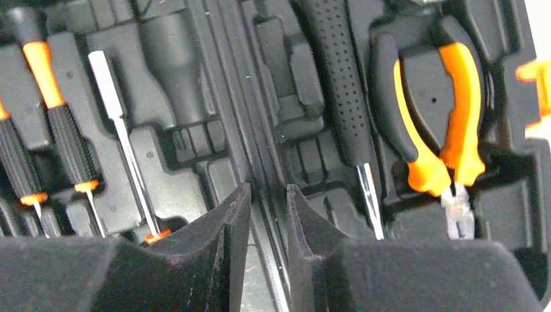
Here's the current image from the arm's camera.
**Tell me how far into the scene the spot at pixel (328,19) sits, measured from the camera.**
The spot at pixel (328,19) lies at roughly 15.8 centimetres from the camera.

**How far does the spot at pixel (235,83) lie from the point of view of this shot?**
The distance between the camera and the spot at pixel (235,83) comes out to 15.0 centimetres.

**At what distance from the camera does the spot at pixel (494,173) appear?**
The range from the camera to the spot at pixel (494,173) is 17.8 centimetres.

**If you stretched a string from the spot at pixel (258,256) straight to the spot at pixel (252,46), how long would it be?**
The estimated distance from the spot at pixel (252,46) to the spot at pixel (258,256) is 11.2 centimetres.

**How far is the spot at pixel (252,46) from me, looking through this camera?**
In camera coordinates, the spot at pixel (252,46) has a depth of 15.3 centimetres.

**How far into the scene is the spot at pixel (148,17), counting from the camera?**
From where the picture was taken, the spot at pixel (148,17) is about 15.7 centimetres away.

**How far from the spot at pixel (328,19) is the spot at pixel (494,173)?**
The vector from the spot at pixel (494,173) to the spot at pixel (328,19) has a length of 13.8 centimetres.

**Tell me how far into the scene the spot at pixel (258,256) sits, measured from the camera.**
Seen from the camera, the spot at pixel (258,256) lies at a depth of 15.9 centimetres.

